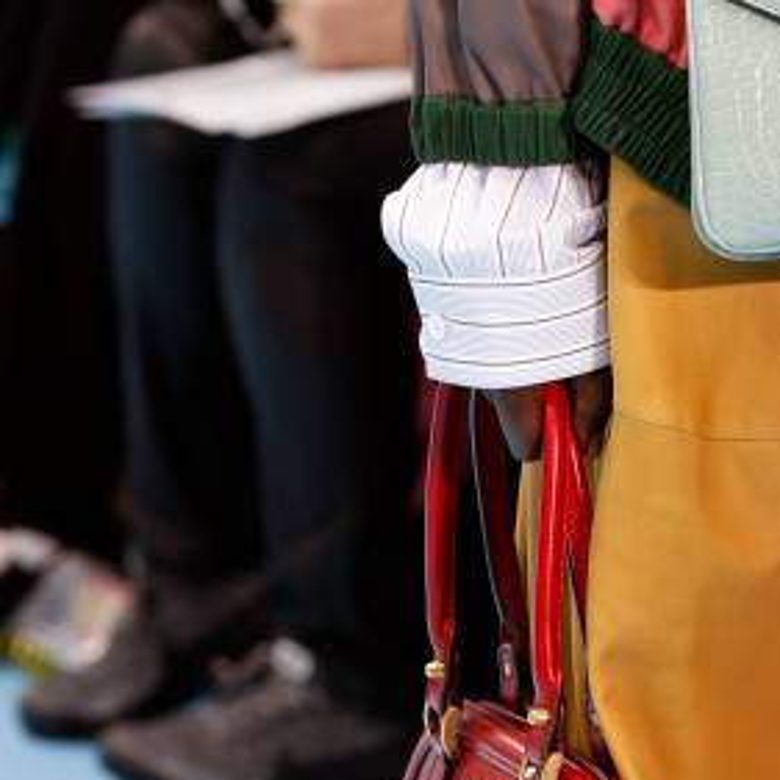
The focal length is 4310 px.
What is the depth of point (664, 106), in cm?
188.1
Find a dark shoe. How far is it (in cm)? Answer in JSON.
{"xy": [265, 748], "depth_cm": 328.2}
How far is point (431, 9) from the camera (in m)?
1.90
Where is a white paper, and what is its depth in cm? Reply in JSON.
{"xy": [245, 95], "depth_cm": 315.8}
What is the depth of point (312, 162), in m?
3.13
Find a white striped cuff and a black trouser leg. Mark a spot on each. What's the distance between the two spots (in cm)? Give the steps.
White striped cuff: pixel (514, 326), depth ~ 190.4 cm
Black trouser leg: pixel (331, 392), depth ~ 322.0 cm
Offset across the image ~ 18.8 cm
Depth offset = 322.0 - 190.4 = 131.6 cm
Straight-line distance = sqrt(offset across the image**2 + depth offset**2) = sqrt(18.8**2 + 131.6**2) = 132.9 cm
